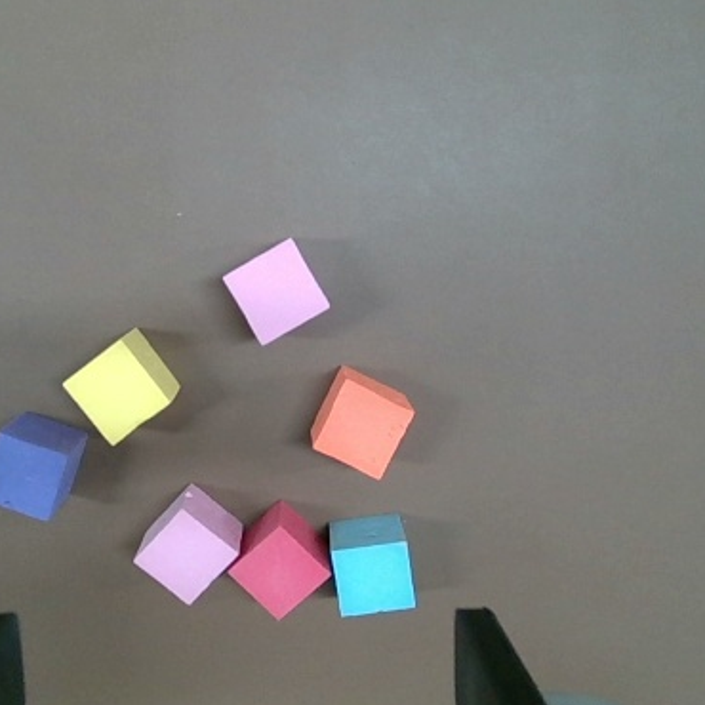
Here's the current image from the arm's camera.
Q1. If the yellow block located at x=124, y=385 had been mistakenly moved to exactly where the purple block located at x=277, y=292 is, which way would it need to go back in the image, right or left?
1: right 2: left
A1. 2

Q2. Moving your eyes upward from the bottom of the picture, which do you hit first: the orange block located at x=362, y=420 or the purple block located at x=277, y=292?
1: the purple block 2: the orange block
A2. 2

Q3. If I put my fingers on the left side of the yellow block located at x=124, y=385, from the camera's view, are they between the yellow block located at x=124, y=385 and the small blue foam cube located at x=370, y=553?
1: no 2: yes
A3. 1

